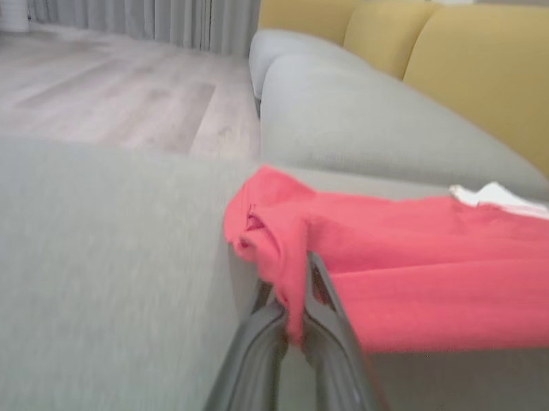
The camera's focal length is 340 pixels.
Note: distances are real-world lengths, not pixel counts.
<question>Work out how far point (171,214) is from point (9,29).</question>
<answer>Approx. 316 cm.</answer>
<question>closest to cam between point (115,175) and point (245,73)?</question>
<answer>Point (115,175).</answer>
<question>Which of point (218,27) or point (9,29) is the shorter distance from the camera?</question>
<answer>Point (9,29).</answer>
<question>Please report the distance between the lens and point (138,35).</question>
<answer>Approx. 326 cm.</answer>
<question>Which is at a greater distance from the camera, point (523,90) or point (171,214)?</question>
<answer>Point (523,90).</answer>
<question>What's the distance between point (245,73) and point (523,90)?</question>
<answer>Approx. 213 cm.</answer>
